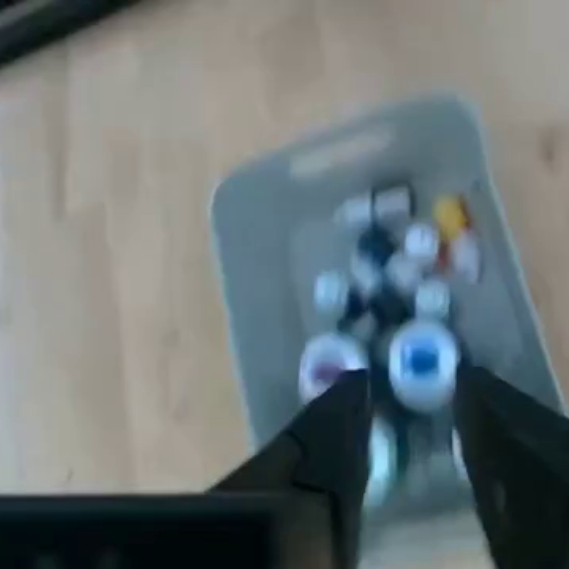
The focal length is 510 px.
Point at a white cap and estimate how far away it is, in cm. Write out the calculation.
Pixel: (424, 354)
Endpoints: (424, 320), (424, 413)
Size in pixels = 413 - 320 = 93 px
True size ~ 3.6 cm
Distance from the camera = focal length * true size / size in pixels = 510 * 3.6 / 93 = 19.7 cm
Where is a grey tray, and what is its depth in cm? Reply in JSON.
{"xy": [413, 143], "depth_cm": 25.7}
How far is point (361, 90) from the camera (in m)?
0.326
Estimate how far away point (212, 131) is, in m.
0.353
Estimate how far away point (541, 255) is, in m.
0.280
